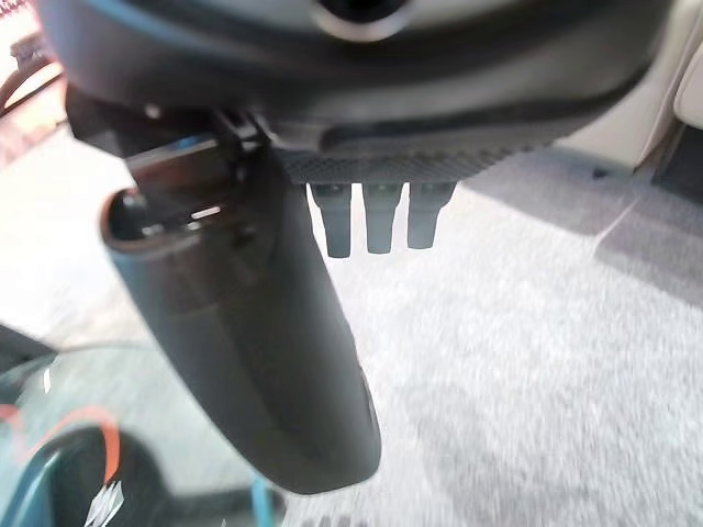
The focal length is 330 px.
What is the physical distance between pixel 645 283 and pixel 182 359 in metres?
0.681

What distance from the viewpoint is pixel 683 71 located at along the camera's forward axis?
0.397 m

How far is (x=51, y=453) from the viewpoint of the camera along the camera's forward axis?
0.960 feet

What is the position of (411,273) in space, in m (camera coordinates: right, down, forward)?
(0.125, 0.000, 0.672)

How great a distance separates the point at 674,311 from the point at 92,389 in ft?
2.520

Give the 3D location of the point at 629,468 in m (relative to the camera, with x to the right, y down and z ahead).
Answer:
(0.348, 0.242, 0.404)

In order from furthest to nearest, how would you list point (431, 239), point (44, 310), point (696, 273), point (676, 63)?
point (44, 310)
point (696, 273)
point (676, 63)
point (431, 239)

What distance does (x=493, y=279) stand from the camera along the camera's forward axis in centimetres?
60.9

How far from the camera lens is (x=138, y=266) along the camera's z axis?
0.186 ft

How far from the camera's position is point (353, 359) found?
0.091 meters

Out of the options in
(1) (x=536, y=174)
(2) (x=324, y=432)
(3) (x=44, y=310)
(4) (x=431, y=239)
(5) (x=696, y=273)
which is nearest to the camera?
(2) (x=324, y=432)

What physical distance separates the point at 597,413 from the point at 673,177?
1.512 ft

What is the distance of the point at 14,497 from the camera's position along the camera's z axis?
268 mm

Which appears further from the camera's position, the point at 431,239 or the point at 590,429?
the point at 590,429

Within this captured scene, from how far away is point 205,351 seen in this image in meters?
0.066

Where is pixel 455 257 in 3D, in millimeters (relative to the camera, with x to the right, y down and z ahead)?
(211, -33, 663)

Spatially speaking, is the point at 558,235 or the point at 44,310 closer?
the point at 558,235

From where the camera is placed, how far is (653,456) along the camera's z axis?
0.404 meters

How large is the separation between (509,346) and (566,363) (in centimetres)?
7.9

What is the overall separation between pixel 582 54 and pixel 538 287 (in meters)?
0.608

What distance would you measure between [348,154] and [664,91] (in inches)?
23.19

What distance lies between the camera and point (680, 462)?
0.392 metres

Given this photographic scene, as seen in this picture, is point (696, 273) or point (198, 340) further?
point (696, 273)
